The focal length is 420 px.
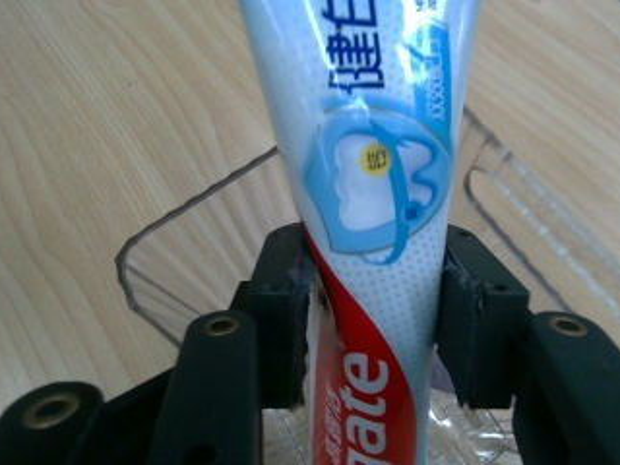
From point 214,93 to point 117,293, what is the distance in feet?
0.426

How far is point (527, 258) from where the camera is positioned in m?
0.200

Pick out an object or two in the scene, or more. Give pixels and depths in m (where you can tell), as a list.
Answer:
- toothpaste tube [376,146]: 0.070 m
- clear cup [173,262]

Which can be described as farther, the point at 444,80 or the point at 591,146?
the point at 591,146

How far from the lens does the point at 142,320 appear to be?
204 millimetres

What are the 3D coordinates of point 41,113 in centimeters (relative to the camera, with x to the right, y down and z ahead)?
(-16.5, -7.3, 26.6)

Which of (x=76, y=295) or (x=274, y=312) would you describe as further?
(x=76, y=295)

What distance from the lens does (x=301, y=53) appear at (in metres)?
0.068

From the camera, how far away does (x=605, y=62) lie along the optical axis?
0.246 m

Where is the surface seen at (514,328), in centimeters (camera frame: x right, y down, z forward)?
(3.5, 1.6, 7.0)

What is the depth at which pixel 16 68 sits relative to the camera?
28.4 centimetres

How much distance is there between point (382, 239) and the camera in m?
0.075

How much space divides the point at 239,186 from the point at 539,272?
158mm

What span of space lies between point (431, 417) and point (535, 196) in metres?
0.124

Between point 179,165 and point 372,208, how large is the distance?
0.621 feet

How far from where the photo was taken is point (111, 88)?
270 millimetres

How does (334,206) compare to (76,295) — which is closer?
(334,206)

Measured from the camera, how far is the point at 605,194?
210 millimetres
